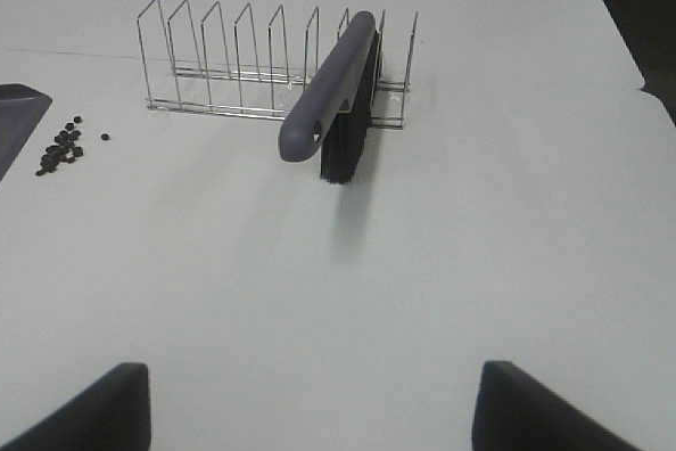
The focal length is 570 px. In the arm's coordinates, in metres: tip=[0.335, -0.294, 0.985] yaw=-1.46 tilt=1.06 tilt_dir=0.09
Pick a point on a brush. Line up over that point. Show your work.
Brush: at (335, 87)
Spot straight below the gripper: below the picture
Offset right in the picture: about 0.028 m
Offset up in the picture: about 0.327 m
Picture right, in the arm's axes = (cos(yaw), sin(yaw)) = (cos(-1.46), sin(-1.46)) = (0.111, -0.994)
Picture up, in the arm's axes = (-sin(yaw), cos(yaw)) = (0.994, 0.111)
Move = offset right * picture right + offset up * picture up = 0.028 * (0.111, -0.994) + 0.327 * (0.994, 0.111) = (0.328, 0.008) m
New position = tip + move = (0.335, -0.294) + (0.328, 0.008) = (0.663, -0.286) m
Length of the move = sqrt(0.328^2 + 0.008^2) = 0.328 m
Already lined up (within 0.02 m)? 0.328 >= 0.02, so no
